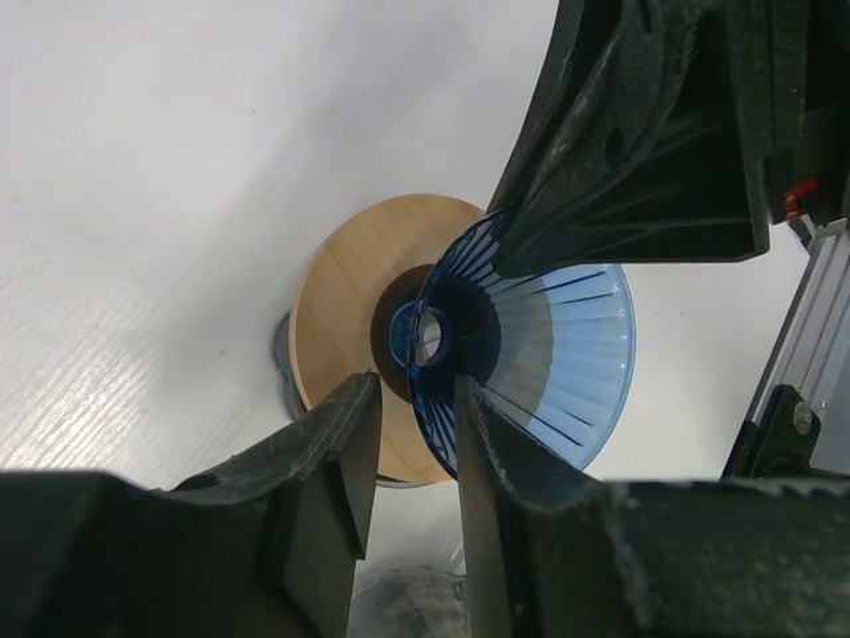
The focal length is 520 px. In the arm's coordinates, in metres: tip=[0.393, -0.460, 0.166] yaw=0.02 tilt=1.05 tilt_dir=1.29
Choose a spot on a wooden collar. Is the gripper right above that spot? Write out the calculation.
Wooden collar: pixel (343, 295)
Going straight down, the gripper lands at: (302, 374)
Error right in the picture ≈ -0.005 m (measured parallel to the ground, though from here the point appears right of the landing spot)
Error up in the picture ≈ 0.030 m
Picture right, in the arm's axes = (cos(yaw), sin(yaw)) = (cos(0.02), sin(0.02)) = (1.000, 0.020)
Picture up, in the arm's axes = (-sin(yaw), cos(yaw)) = (-0.020, 1.000)
Move = error right × picture right + error up × picture up = -0.005 × (1.000, 0.020) + 0.030 × (-0.020, 1.000) = (-0.006, 0.030) m
Target = tip + move = (0.393, -0.460) + (-0.006, 0.030) = (0.387, -0.430) m
Distance to move = √((-0.006)² + 0.030²) = 0.031 m
Lined up (within 0.02 m)? 0.031 ≥ 0.02, so no
